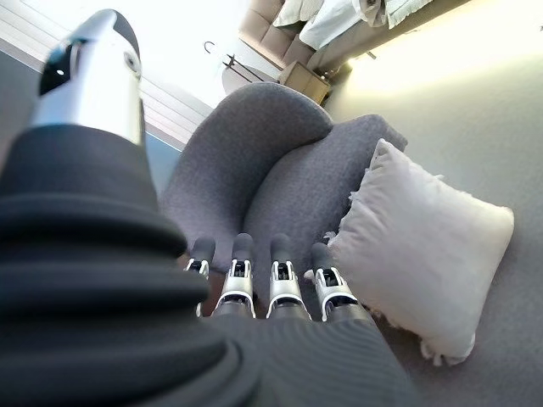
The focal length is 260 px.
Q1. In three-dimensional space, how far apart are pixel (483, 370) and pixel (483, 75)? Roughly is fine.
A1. Approx. 37 in

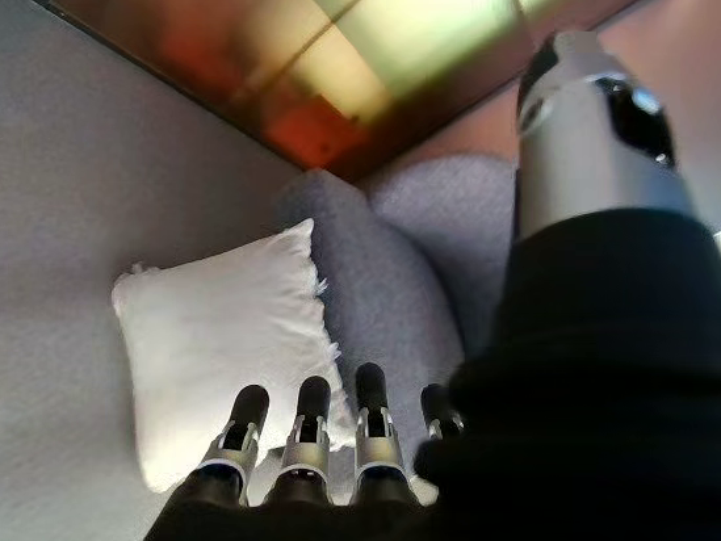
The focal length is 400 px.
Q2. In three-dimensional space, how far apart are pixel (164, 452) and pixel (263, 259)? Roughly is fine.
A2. Approx. 14 in

